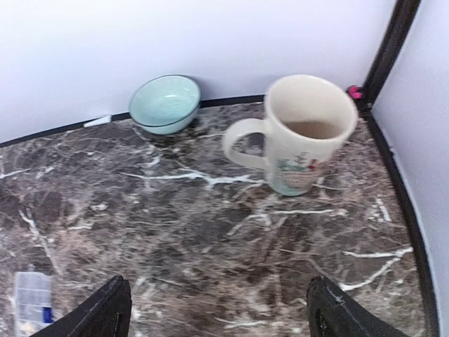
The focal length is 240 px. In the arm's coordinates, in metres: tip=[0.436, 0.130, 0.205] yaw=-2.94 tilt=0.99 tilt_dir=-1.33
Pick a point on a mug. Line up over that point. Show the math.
Mug: at (311, 115)
Spot straight below the gripper: (228, 296)
Error right in the image ~ 0.104 m
Error up in the image ~ 0.189 m
Image right, in the arm's axes = (cos(yaw), sin(yaw)) = (cos(-2.94), sin(-2.94)) = (-0.980, -0.200)
Image up, in the arm's axes = (-sin(yaw), cos(yaw)) = (0.200, -0.980)
Move = error right * image right + error up * image up = 0.104 * (-0.980, -0.200) + 0.189 * (0.200, -0.980) = (-0.064, -0.206) m
New position = tip + move = (0.436, 0.130) + (-0.064, -0.206) = (0.372, -0.076) m
Length of the move = sqrt((-0.064)**2 + (-0.206)**2) = 0.216 m
Lined up before the move (within 0.02 m)? 0.216 >= 0.02, so no
